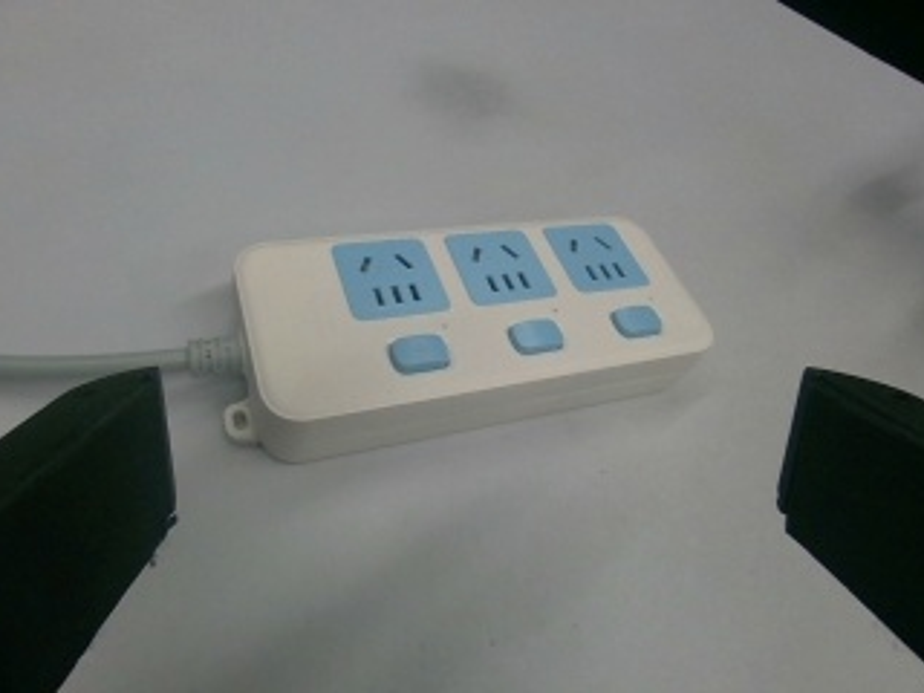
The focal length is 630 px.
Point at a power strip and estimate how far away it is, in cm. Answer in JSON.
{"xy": [425, 333], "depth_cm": 20.4}
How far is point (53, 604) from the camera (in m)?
0.06
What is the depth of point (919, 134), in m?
0.43
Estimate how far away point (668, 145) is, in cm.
35.9
